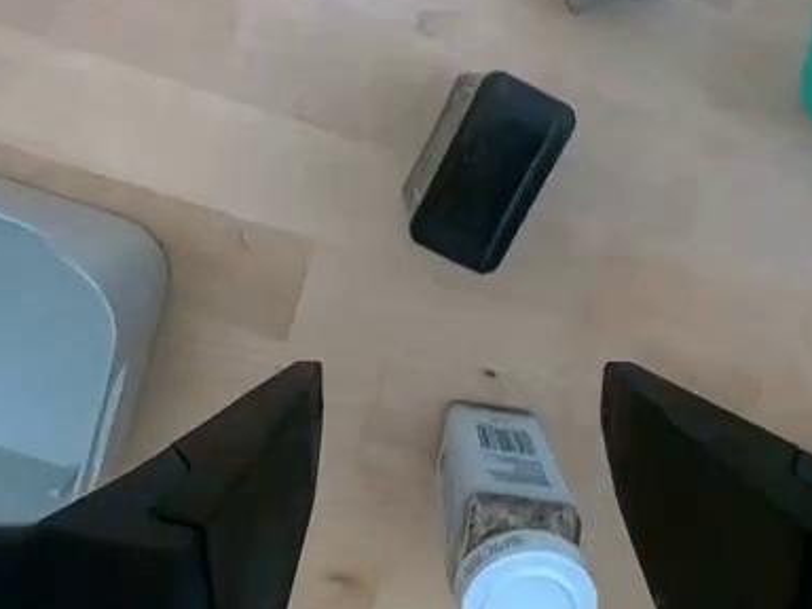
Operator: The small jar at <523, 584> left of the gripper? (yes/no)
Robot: no
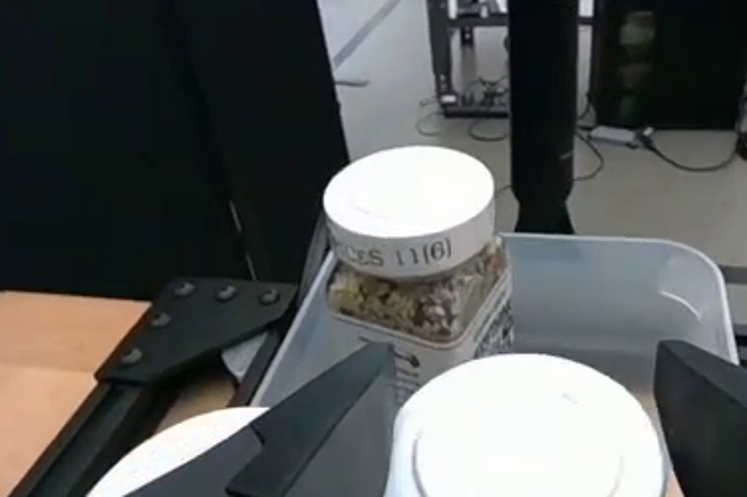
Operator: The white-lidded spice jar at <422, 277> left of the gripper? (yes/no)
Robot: yes
